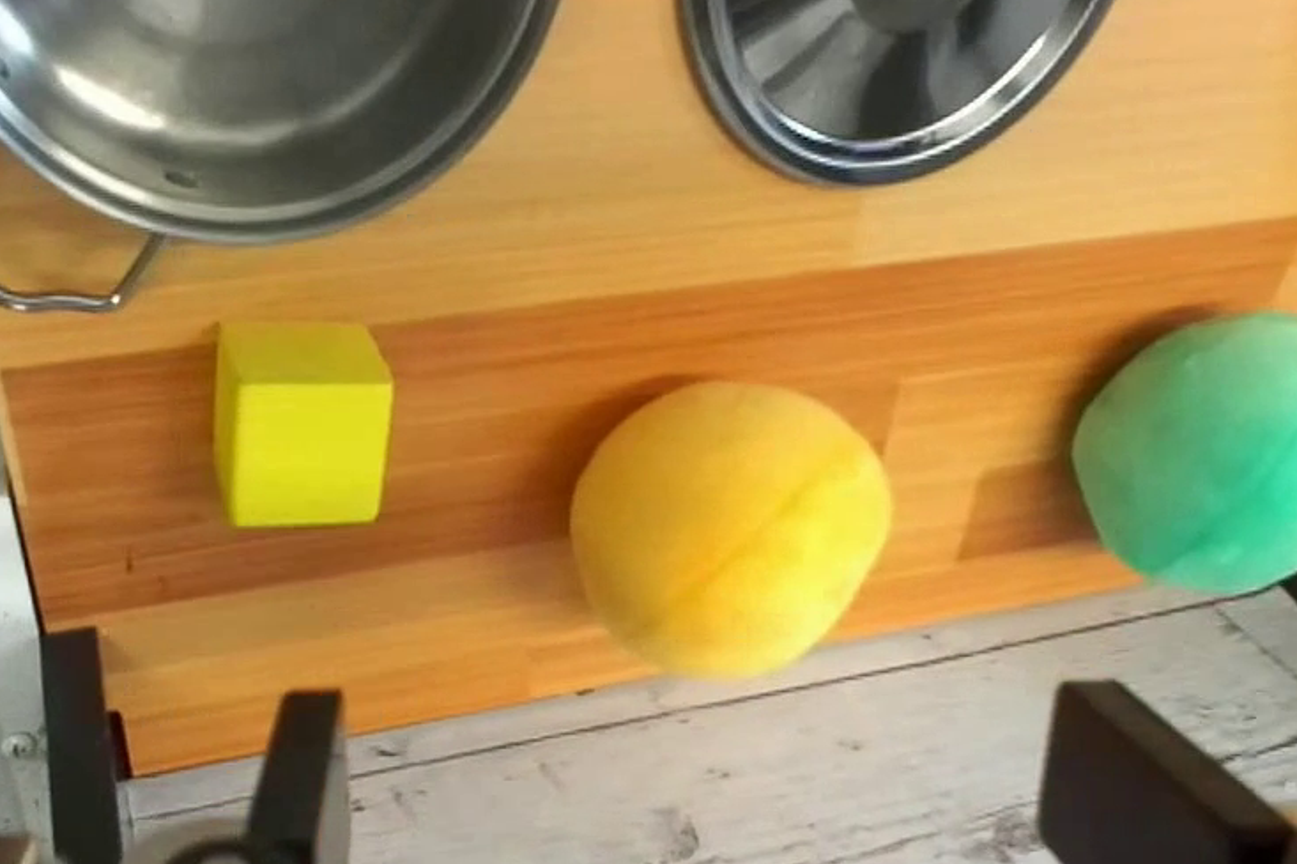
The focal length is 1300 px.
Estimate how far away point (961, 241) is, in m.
0.282
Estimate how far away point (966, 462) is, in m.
0.319
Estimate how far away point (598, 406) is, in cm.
28.1
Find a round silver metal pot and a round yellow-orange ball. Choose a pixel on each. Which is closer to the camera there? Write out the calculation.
Round silver metal pot: pixel (317, 156), depth: about 21.9 cm
Round yellow-orange ball: pixel (729, 526), depth: about 24.3 cm
Compare the depths: 21.9 < 24.3
Closer: round silver metal pot
